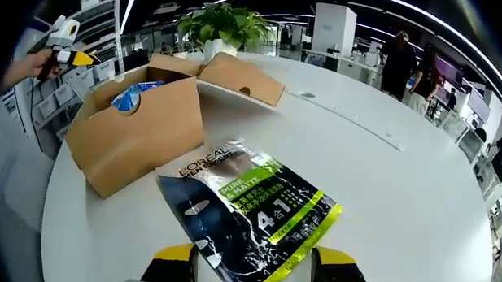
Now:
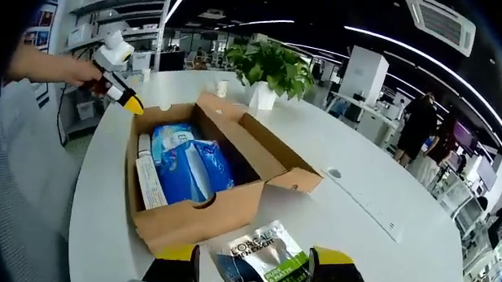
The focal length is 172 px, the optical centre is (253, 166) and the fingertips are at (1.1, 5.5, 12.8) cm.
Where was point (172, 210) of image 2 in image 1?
[99, 120]
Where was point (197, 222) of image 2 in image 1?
[132, 137]
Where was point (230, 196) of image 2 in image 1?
[156, 95]
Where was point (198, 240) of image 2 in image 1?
[144, 169]
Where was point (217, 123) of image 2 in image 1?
[163, 67]
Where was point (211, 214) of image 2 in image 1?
[145, 124]
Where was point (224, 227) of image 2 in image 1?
[168, 147]
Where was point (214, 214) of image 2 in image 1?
[147, 124]
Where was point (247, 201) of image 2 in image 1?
[182, 102]
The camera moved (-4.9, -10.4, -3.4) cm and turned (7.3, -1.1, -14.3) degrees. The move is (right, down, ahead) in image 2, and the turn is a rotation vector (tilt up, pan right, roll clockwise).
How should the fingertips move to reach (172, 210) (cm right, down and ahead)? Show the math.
Match in image 1: (99, 120)
Lens distortion: too large to triangulate
Depth by eye ≈ 14.8 cm
Right of the camera ≈ -7.7 cm
Down from the camera ≈ 4.2 cm
Offset = (right, down, depth) − fingertips = (-7.7, 4.2, 14.8) − (1.1, 5.5, 12.8) = (-8.8, -1.3, 2.0) cm
Would closing now pinch that exact spot? no
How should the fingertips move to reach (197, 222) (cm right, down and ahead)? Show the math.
Match in image 1: (132, 137)
Lens distortion: too large to triangulate
Depth by eye ≈ 17.9 cm
Right of the camera ≈ -6.3 cm
Down from the camera ≈ 6.2 cm
Offset = (right, down, depth) − fingertips = (-6.3, 6.2, 17.9) − (1.1, 5.5, 12.8) = (-7.4, 0.7, 5.1) cm
Would closing now pinch that exact spot? no
